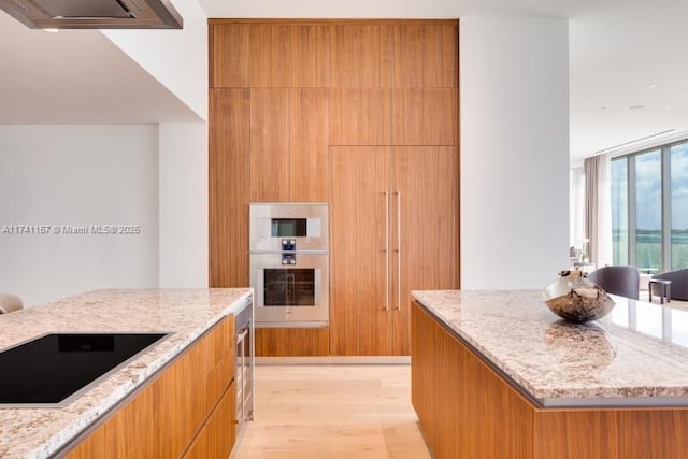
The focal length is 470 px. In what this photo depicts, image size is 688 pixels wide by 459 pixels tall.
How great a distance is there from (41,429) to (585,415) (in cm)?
117

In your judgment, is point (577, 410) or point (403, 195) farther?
point (403, 195)

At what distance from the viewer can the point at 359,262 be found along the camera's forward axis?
4.17m

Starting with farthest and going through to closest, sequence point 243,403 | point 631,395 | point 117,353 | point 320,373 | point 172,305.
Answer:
point 320,373
point 243,403
point 172,305
point 117,353
point 631,395

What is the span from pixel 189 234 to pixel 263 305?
2.94ft

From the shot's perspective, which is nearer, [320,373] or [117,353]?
[117,353]

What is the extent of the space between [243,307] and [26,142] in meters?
3.34

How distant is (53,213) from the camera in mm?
4527

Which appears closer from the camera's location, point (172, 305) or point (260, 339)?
point (172, 305)

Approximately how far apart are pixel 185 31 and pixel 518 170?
2.94 m

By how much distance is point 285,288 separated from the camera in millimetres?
4203

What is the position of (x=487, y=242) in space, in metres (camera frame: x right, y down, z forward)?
(1.25, 0.11, 4.11)

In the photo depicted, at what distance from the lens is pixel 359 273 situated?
4176 mm

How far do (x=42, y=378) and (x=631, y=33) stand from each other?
511 centimetres

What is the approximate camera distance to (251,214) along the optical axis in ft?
13.6

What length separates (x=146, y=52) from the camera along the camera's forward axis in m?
2.79

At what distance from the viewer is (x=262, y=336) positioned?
4180mm

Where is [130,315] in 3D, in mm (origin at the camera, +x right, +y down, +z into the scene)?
(-901, 363, 1997)

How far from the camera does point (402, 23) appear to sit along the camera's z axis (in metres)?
4.18

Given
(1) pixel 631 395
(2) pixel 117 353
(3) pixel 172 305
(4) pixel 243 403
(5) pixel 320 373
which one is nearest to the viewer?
(1) pixel 631 395

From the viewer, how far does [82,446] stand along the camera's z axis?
938 mm

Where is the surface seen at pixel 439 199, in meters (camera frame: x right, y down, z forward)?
(0.84, -0.27, 4.18)

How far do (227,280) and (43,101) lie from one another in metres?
1.99
